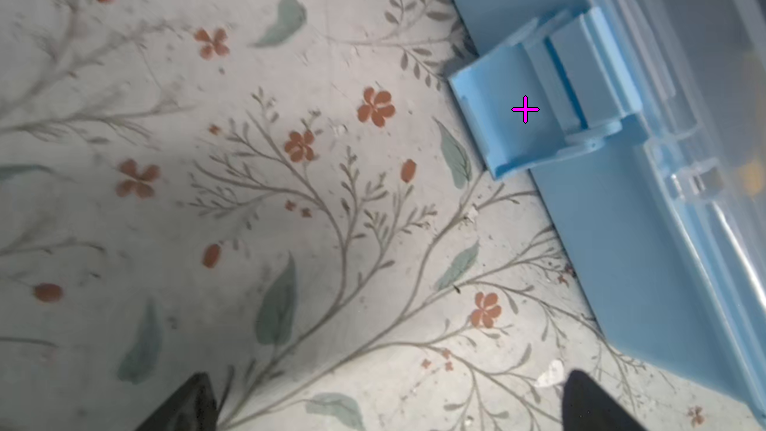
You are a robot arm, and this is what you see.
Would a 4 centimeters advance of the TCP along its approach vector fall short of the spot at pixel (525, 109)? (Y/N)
Y.
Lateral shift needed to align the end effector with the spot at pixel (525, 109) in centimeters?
5.5 centimeters right.
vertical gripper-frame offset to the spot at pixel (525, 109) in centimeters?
3.8 centimeters up.
